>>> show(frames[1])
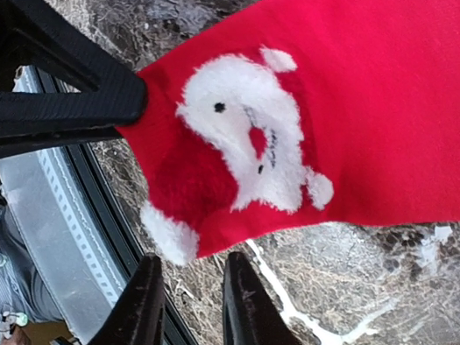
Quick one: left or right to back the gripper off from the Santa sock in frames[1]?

left

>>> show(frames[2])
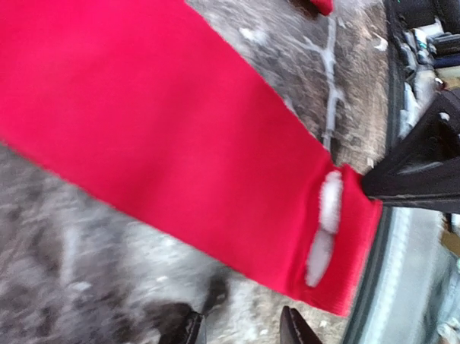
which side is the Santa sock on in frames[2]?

left

